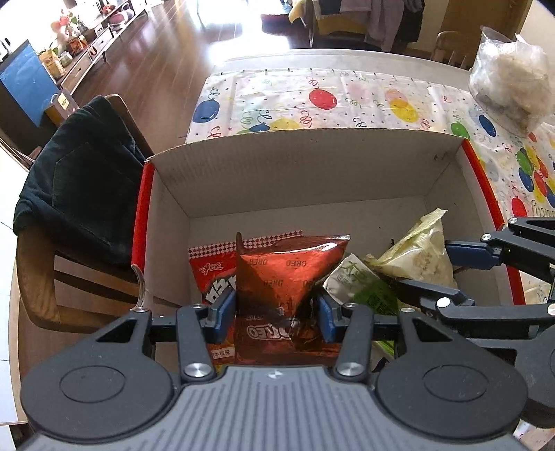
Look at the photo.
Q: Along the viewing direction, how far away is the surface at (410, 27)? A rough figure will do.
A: The camera sees the surface at (410, 27) at a depth of 1.2 metres.
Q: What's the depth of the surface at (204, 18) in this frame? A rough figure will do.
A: The distance from the camera to the surface at (204, 18) is 2.1 metres.
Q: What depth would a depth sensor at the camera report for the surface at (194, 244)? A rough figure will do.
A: The image puts the surface at (194, 244) at a depth of 0.3 metres.
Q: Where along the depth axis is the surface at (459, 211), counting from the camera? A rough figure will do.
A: From where the picture was taken, the surface at (459, 211) is about 0.2 metres away.
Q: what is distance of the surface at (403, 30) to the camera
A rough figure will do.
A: The distance from the camera to the surface at (403, 30) is 1.3 metres.
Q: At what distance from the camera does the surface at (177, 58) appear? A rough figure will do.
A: In camera coordinates, the surface at (177, 58) has a depth of 1.8 metres.
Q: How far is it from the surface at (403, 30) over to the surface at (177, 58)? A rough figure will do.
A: A straight line from the surface at (403, 30) to the surface at (177, 58) would be 1.8 metres long.
